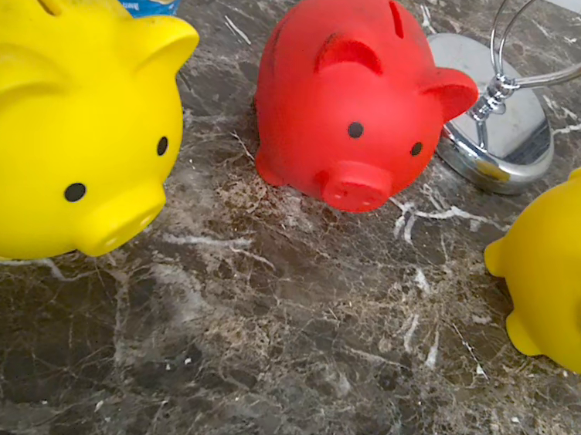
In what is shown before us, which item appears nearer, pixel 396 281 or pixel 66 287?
pixel 66 287

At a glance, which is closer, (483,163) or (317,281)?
(317,281)

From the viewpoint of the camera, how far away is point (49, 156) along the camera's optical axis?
0.169 meters

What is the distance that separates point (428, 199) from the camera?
363mm

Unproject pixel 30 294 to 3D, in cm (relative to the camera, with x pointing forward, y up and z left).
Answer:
(23.0, -3.0, 11.0)

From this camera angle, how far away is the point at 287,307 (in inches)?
10.96

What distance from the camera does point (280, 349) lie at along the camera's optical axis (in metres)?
0.266

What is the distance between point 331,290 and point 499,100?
0.740 ft

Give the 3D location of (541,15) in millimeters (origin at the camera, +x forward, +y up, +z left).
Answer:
(598, 228, -303)

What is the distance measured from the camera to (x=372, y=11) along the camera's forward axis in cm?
25.4

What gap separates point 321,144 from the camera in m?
0.249

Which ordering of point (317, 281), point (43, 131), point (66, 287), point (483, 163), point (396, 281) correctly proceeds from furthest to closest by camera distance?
point (483, 163), point (396, 281), point (317, 281), point (66, 287), point (43, 131)

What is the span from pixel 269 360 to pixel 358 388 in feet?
0.168

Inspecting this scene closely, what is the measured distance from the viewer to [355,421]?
26.6cm

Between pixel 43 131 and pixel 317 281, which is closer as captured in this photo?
pixel 43 131

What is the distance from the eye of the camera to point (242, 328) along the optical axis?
10.33 inches

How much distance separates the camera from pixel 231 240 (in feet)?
0.924

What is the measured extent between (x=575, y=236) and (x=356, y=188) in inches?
5.22

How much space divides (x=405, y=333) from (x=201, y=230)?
0.129m

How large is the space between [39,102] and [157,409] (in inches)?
5.17

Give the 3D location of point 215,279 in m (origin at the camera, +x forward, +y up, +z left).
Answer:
(0.268, -0.029, 0.037)

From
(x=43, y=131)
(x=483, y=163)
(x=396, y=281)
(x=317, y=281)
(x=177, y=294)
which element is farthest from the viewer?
(x=483, y=163)

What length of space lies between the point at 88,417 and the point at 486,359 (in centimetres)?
22.5
